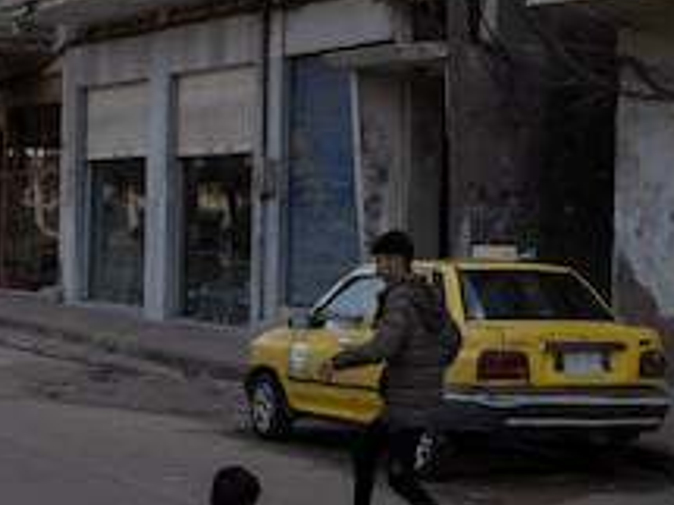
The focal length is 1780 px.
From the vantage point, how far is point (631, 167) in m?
16.8

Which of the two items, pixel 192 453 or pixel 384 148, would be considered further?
pixel 384 148

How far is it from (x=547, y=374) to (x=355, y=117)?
8958mm

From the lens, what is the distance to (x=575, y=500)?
1187cm

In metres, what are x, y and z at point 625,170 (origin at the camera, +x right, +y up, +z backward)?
(2.75, 0.78, -16.89)

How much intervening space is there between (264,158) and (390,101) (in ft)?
8.62

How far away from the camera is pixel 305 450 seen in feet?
45.5

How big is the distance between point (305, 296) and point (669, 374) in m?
6.86

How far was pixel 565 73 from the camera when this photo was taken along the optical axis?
1809cm

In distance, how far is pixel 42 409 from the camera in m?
15.9

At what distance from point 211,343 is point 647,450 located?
9600 millimetres

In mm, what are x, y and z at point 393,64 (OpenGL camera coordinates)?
(631, 2099, -19781)

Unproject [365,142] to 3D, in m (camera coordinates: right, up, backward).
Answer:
(0.33, 1.28, -20.67)

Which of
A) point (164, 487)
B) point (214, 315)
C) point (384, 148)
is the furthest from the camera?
point (214, 315)

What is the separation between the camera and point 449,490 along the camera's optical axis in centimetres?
1208

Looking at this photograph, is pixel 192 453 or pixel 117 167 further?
pixel 117 167

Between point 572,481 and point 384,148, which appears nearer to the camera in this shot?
point 572,481

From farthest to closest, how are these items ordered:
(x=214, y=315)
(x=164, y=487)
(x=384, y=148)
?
1. (x=214, y=315)
2. (x=384, y=148)
3. (x=164, y=487)

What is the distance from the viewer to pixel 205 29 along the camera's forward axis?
2464 centimetres

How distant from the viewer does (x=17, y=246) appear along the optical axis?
32764mm

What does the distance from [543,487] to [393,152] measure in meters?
8.97

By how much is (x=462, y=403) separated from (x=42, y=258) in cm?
2065

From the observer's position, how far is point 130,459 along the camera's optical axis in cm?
1276
